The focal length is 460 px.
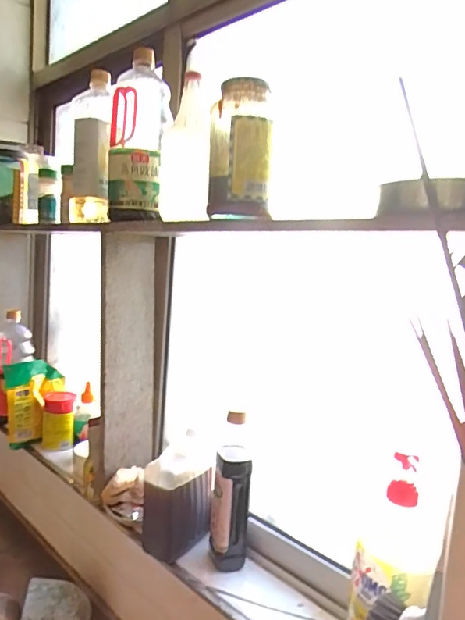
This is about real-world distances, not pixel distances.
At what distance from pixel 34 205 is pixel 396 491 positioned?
3.092ft

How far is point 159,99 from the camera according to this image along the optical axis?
2.651 feet

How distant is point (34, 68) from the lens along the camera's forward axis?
47.34 inches

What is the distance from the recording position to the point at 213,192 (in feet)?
1.873

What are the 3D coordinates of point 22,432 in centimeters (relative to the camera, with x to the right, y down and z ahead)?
(-49.5, 28.8, 107.5)

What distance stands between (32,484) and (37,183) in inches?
30.09

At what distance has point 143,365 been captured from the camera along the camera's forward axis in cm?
86.1

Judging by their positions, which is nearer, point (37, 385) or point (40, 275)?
point (37, 385)

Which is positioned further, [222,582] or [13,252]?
[13,252]

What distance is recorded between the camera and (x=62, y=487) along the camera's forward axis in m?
1.166

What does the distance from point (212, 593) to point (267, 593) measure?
0.078 meters

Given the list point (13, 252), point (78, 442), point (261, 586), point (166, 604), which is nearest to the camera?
point (261, 586)

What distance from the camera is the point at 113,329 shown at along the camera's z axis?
81.8cm

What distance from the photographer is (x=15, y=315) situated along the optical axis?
4.108ft

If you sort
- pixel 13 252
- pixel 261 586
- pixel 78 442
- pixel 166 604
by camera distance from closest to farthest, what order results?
pixel 261 586 < pixel 166 604 < pixel 78 442 < pixel 13 252

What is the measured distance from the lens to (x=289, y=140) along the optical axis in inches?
25.27

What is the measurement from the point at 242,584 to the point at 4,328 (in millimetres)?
928

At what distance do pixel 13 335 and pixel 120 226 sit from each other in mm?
685

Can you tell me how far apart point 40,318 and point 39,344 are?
0.279 feet

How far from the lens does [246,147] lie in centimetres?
53.8

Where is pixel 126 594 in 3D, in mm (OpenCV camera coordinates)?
(-187, 499, 800)

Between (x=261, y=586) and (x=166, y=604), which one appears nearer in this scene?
(x=261, y=586)

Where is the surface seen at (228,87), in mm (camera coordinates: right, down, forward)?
(-5, -263, 541)
